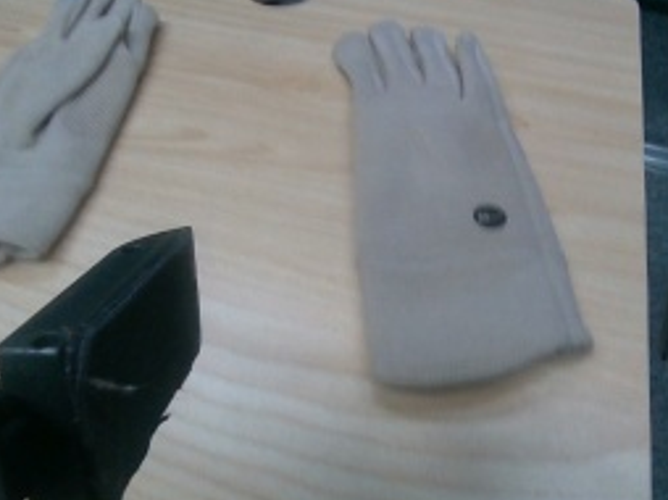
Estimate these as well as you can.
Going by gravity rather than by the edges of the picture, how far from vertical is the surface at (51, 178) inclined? 86 deg
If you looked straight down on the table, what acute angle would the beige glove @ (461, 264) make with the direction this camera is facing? 1 deg
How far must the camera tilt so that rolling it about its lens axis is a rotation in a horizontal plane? 40 deg
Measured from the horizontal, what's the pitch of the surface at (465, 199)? 3 deg
